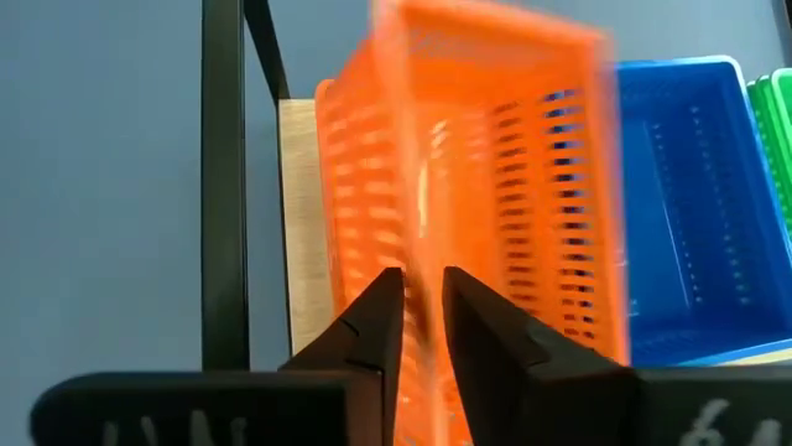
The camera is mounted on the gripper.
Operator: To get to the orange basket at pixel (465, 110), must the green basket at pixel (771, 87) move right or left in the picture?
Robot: left
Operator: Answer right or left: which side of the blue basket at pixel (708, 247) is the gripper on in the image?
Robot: left
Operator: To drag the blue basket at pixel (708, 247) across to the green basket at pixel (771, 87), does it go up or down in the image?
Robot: up
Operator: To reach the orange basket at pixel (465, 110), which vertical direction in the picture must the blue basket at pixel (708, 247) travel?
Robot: up
